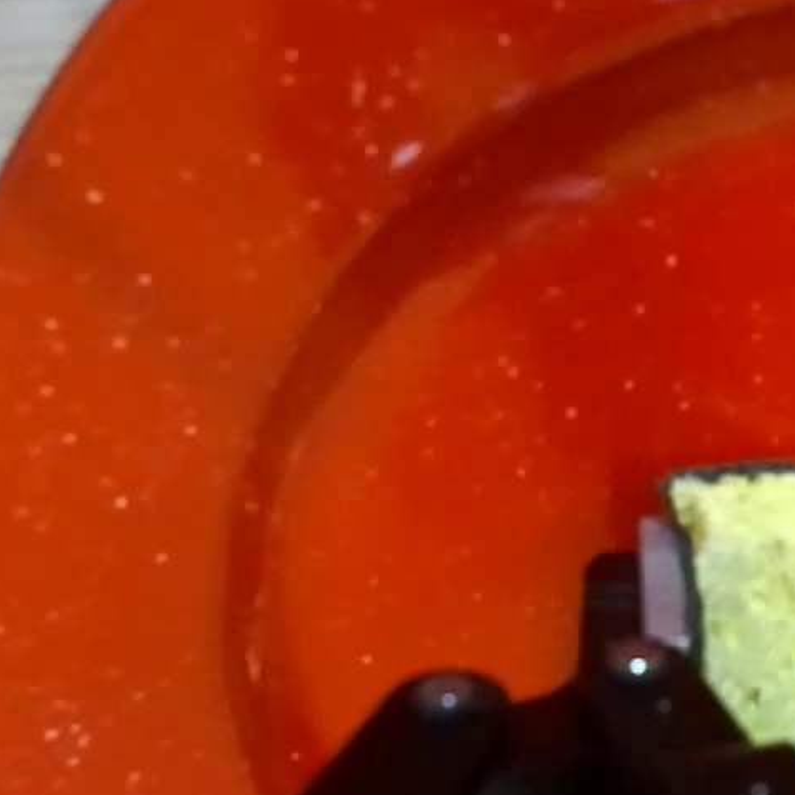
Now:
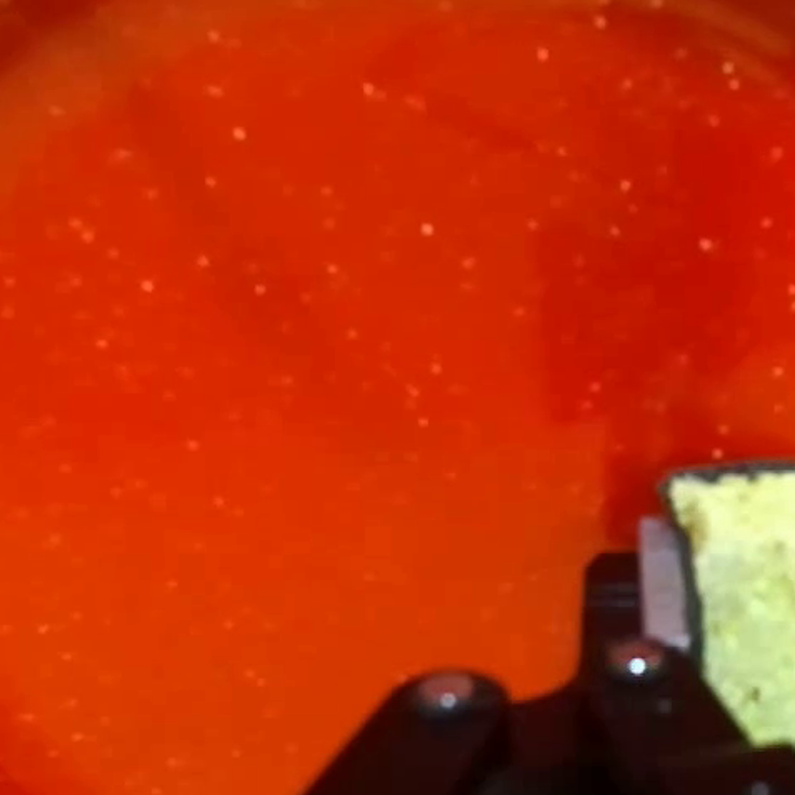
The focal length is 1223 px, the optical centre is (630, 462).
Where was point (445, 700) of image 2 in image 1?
on the gripper
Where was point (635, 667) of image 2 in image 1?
on the gripper
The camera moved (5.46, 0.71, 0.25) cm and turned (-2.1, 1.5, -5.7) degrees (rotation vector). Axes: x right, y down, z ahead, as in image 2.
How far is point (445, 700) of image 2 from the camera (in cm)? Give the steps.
In image 1: it moves with the camera, so can't triangulate
Estimated depth ≈ 11.6 cm
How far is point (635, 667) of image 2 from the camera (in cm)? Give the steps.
In image 1: it moves with the camera, so can't triangulate
Estimated depth ≈ 12.4 cm
